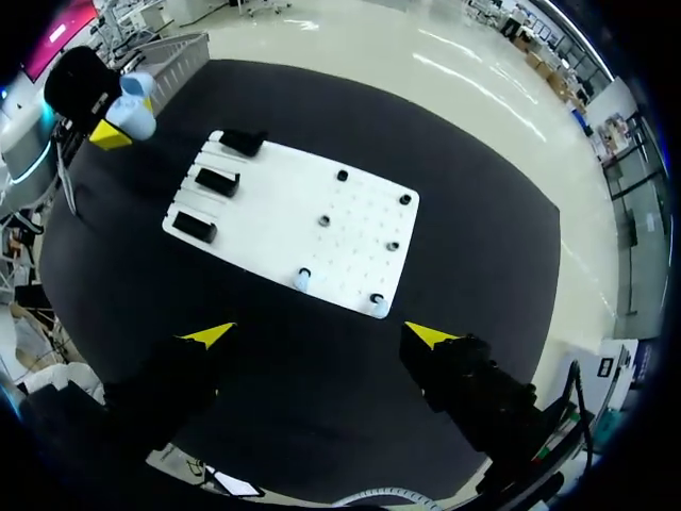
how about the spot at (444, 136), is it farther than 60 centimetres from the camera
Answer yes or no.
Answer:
no
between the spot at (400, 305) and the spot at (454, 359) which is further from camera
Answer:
the spot at (400, 305)
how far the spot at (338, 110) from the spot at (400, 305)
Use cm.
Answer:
approx. 28.1 centimetres
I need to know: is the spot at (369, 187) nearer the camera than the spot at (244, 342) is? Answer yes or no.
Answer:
no
